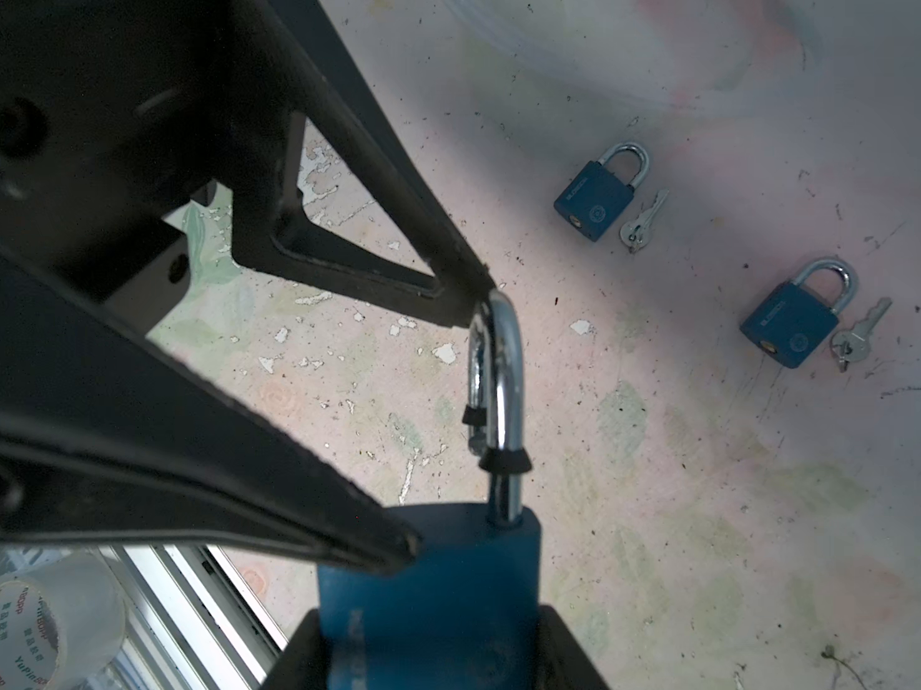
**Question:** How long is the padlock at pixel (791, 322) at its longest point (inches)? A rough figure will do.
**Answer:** close to 3 inches

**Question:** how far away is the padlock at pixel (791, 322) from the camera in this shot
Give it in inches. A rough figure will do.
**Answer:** Depth: 10 inches.

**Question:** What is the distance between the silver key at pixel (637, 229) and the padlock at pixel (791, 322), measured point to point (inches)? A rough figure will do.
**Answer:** It comes to 4 inches.

